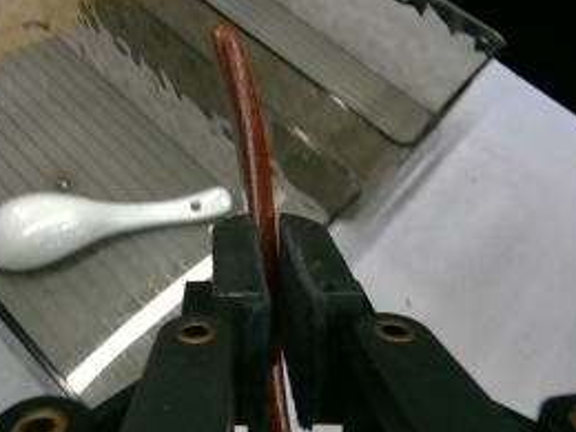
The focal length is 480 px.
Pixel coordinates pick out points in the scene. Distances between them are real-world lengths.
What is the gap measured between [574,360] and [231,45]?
308mm

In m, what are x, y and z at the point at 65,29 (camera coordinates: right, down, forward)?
(-0.156, -0.131, 0.321)

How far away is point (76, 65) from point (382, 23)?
0.232 meters

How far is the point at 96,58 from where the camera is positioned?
31.3 centimetres

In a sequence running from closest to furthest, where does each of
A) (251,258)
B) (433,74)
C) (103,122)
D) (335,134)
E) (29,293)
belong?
(251,258)
(29,293)
(335,134)
(103,122)
(433,74)

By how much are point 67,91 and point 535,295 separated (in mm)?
332

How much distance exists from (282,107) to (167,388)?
0.791 feet

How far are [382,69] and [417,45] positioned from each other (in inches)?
1.41

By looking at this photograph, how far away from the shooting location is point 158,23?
0.248m

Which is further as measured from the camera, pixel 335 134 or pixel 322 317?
pixel 335 134

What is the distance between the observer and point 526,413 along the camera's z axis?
28.3cm

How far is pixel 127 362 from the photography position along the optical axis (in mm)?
223

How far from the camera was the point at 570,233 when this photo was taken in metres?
0.377

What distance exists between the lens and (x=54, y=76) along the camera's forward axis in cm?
30.3

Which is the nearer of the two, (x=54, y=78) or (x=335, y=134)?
(x=335, y=134)

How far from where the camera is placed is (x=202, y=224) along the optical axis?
0.278 meters

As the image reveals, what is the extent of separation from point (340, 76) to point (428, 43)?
2.68 inches

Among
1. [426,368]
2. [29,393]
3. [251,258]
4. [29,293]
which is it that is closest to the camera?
[426,368]

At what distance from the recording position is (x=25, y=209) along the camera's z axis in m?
0.226

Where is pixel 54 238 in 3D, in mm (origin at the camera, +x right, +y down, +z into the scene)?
(-118, 11, 229)

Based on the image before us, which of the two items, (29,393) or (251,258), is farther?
(29,393)

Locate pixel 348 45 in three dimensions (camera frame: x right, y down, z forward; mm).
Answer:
(49, -142, 412)

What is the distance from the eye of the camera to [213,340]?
0.065 metres
